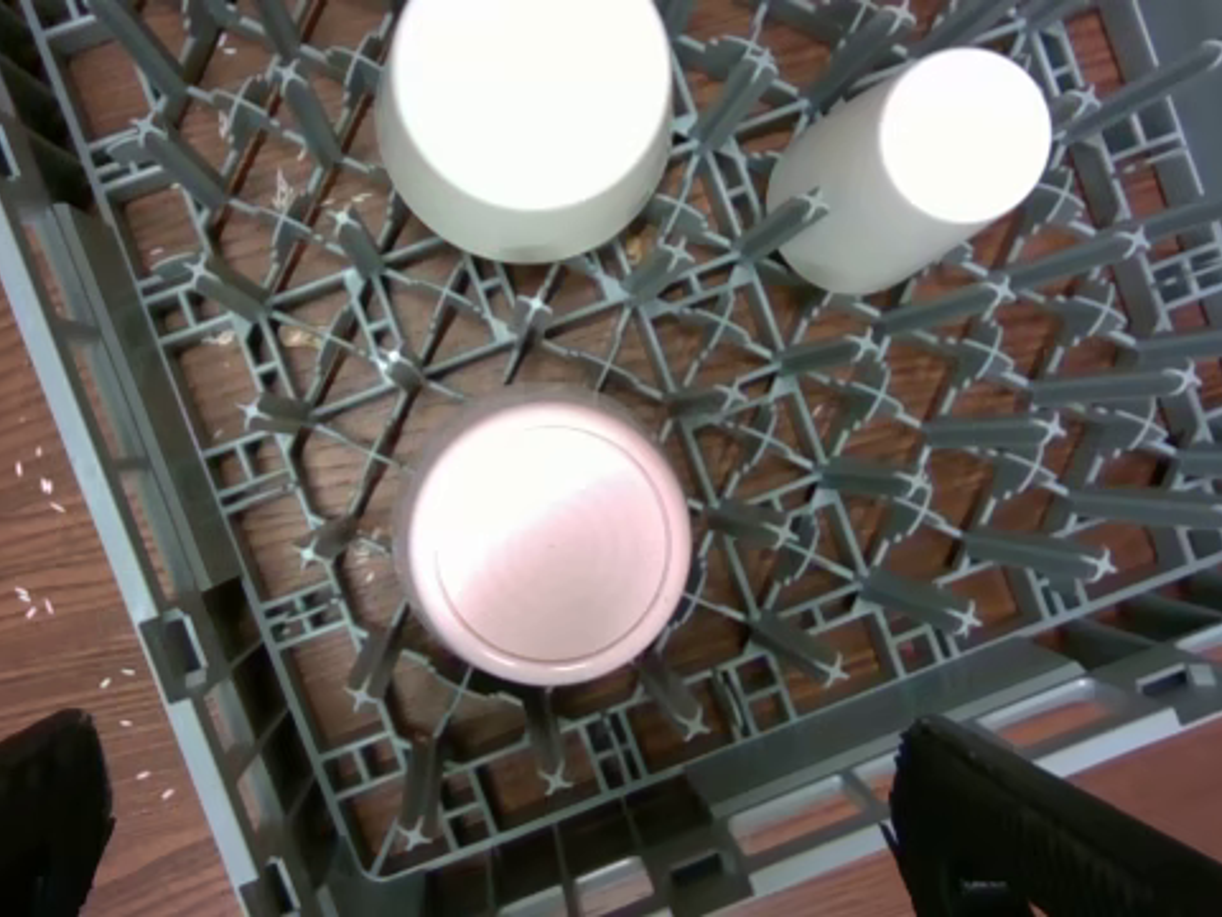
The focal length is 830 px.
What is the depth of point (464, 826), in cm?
37.0
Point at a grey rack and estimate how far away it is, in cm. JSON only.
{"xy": [994, 459], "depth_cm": 37.2}
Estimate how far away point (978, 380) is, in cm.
37.1
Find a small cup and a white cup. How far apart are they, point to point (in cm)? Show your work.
Small cup: pixel (523, 113), depth ≈ 28.1 cm
White cup: pixel (920, 156), depth ≈ 26.0 cm
Gap across the image ≈ 12.7 cm
Depth gap = 28.1 - 26.0 = 2.1 cm
Distance = √(gap across the image² + depth gap²) = √(12.7² + 2.1²) = 12.9 cm
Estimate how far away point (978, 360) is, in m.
0.357
